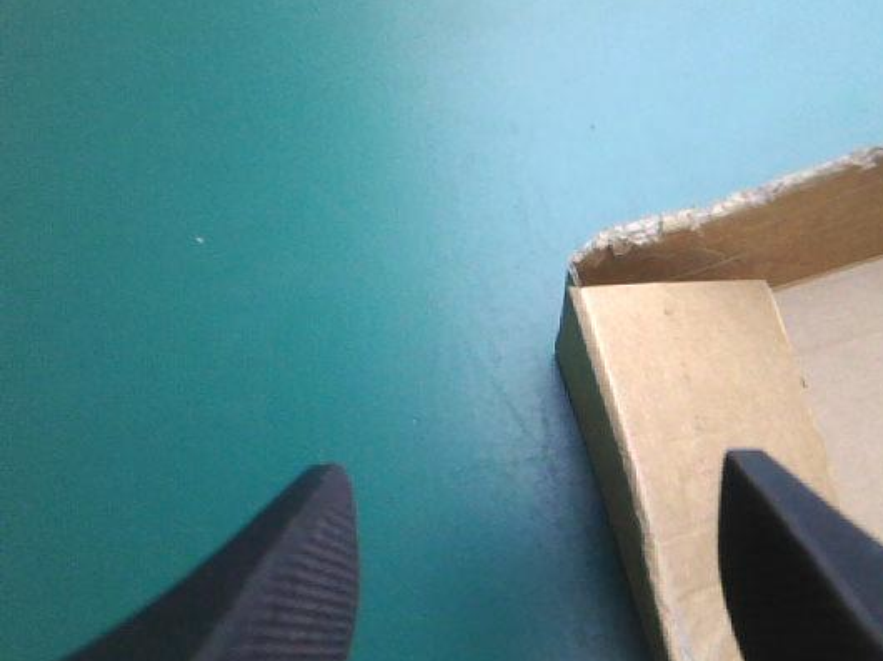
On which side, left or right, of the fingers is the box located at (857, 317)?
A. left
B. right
B. right
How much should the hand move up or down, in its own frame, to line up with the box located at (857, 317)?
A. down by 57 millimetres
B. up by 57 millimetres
A. down by 57 millimetres
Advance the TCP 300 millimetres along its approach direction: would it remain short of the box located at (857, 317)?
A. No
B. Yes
A. No
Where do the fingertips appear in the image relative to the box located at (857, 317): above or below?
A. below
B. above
A. below
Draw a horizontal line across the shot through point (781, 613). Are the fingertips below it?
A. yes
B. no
B. no
